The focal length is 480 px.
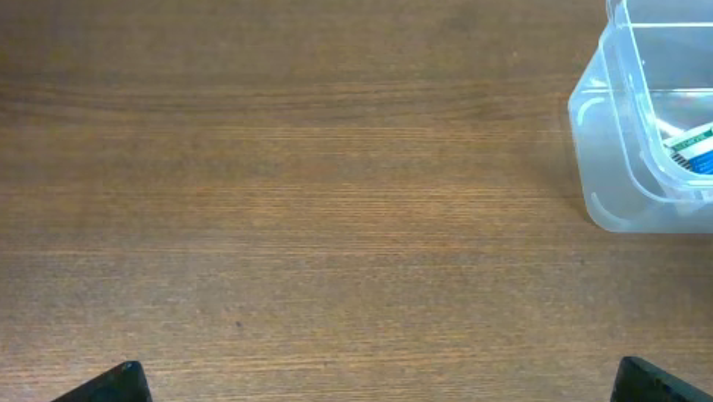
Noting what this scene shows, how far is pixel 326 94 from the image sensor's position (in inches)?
14.10

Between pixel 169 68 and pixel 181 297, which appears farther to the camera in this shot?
pixel 169 68

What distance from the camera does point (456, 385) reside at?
278 mm

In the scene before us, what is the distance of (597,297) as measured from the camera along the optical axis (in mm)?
294

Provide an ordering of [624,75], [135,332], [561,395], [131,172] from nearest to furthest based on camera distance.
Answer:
[624,75], [561,395], [135,332], [131,172]

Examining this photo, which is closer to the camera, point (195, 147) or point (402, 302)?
point (402, 302)

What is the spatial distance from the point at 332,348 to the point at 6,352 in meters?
0.195

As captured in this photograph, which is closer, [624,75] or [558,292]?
[624,75]

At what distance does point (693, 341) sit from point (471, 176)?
0.175 meters

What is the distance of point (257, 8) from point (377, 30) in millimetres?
98

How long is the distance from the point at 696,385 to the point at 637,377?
25.9 cm

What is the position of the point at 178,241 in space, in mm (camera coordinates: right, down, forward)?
(-116, 27, 317)

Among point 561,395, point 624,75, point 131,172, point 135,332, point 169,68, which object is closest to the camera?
point 624,75

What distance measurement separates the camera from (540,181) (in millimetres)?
327

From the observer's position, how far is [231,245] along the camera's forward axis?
0.315 metres

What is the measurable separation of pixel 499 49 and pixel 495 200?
0.129 m

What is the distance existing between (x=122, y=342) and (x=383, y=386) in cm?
16.0

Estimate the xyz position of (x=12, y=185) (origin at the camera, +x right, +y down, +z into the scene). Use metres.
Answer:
(-0.233, -0.010, 0.336)

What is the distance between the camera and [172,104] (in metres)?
0.358

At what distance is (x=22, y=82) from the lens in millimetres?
369

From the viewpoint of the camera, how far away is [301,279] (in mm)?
305

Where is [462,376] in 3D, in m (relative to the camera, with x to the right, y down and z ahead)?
(0.064, 0.106, 0.279)

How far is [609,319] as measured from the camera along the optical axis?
289mm
